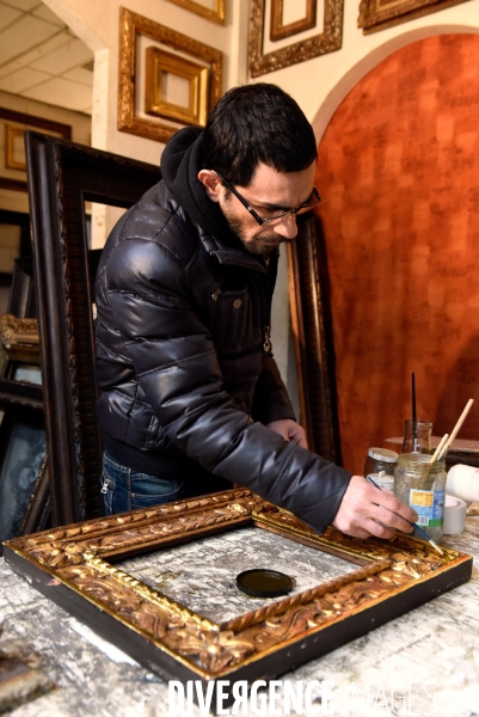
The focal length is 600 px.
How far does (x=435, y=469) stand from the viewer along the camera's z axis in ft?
3.86

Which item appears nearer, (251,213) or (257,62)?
(251,213)

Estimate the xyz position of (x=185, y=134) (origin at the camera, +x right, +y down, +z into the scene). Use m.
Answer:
(-0.13, -0.56, 1.51)

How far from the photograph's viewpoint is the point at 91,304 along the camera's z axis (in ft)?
7.23

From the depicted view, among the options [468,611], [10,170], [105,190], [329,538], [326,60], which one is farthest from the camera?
[10,170]

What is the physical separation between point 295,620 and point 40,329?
5.00 ft

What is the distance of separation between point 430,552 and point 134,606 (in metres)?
0.55

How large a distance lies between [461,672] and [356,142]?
244cm

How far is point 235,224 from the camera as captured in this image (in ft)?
4.47

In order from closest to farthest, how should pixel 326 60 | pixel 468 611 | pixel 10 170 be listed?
pixel 468 611, pixel 326 60, pixel 10 170

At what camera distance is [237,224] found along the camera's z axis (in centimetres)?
136

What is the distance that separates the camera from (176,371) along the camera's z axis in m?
1.18

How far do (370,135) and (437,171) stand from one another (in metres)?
0.39

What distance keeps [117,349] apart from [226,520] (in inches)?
19.5

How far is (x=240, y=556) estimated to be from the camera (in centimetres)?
108

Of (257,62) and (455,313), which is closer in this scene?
(455,313)

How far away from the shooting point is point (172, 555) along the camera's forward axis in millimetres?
1070

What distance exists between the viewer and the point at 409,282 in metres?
2.60

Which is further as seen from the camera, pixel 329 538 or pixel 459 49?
pixel 459 49

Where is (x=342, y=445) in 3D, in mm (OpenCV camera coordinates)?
(489, 412, 2871)

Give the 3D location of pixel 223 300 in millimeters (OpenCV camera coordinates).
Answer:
(-35, -132, 1377)

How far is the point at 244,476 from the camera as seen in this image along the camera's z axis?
3.68 ft

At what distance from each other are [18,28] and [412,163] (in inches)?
110
